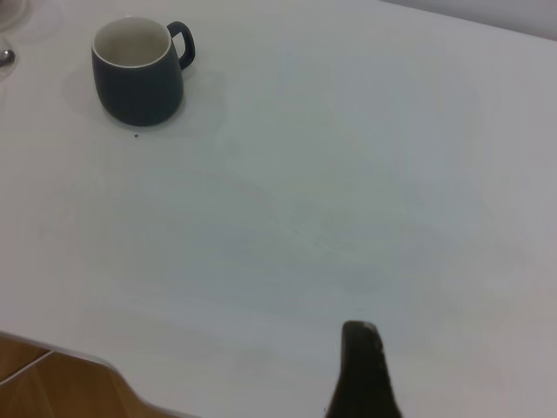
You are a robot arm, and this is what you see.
Grasp planning: width of the cup located at (137, 67)?
Answer: approx. 92 mm
What's the camera depth reading for the cup located at (137, 67)?
Answer: approx. 530 mm
